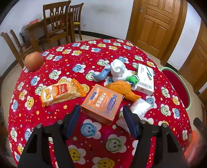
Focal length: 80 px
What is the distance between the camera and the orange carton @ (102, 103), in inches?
Somewhere near 4.2 inches.
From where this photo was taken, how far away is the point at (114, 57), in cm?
25.4 centimetres, roughly.
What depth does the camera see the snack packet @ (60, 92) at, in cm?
14.0 centimetres.
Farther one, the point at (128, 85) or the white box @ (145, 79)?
The white box @ (145, 79) is deeper.
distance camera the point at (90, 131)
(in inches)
Around 4.8 inches.
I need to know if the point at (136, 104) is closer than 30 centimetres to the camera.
Yes
